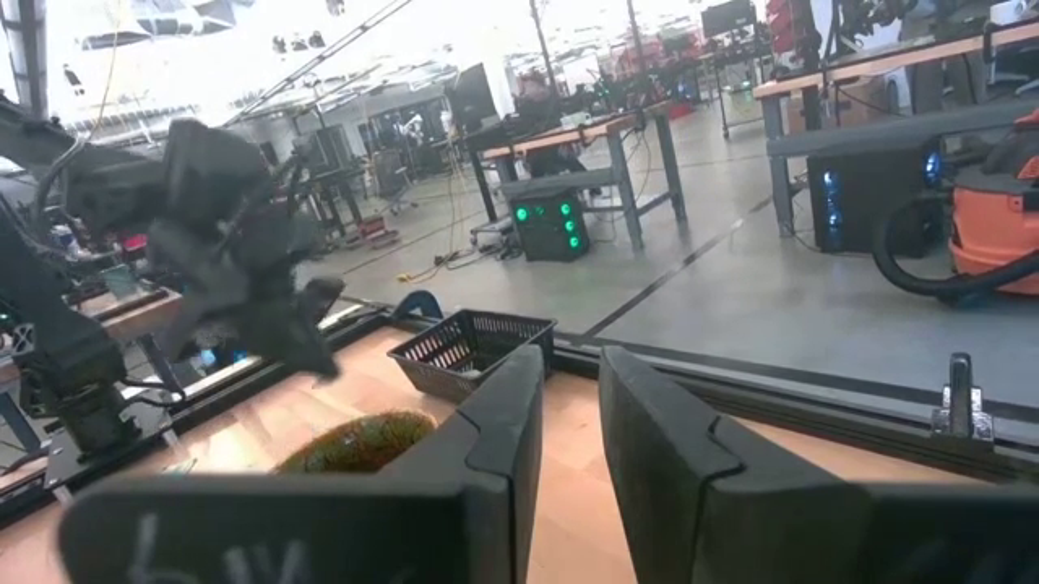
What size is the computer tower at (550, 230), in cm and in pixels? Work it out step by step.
Physical span ≈ 51.4 cm
Edges: (541, 192), (558, 259)
Apparent span = √((558 - 541)² + (259 - 192)²) = 69 px
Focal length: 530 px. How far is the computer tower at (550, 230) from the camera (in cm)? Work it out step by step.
Depth = focal length × physical span / apparent span = 530 × 51.4 / 69 = 394.8 cm
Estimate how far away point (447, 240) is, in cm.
482.9
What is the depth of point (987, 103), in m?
2.375
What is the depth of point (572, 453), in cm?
39.7
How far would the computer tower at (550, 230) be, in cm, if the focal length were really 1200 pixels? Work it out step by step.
Depth = focal length × physical span / apparent span = 1200 × 51.4 / 69 = 893.9 cm
